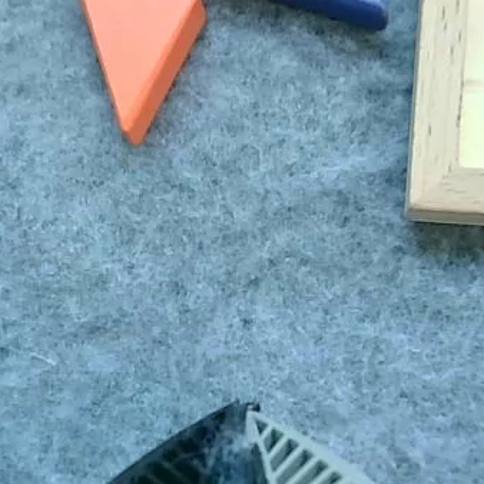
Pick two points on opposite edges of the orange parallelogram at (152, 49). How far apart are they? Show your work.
Actual span ≈ 2.1 cm
Edges: (101, 65), (196, 36)
Span in the image = √((196 - 101)² + (65 - 36)²) = 99 px
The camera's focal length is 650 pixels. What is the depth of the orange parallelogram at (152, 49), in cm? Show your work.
Depth = focal length × actual span / span in the image = 650 × 2.1 / 99 = 13.8 cm
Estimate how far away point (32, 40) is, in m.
0.149
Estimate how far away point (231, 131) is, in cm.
14.2
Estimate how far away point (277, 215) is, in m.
0.140
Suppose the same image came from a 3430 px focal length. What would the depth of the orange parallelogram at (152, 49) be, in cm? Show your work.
Depth = focal length × actual span / span in the image = 3430 × 2.1 / 99 = 72.8 cm
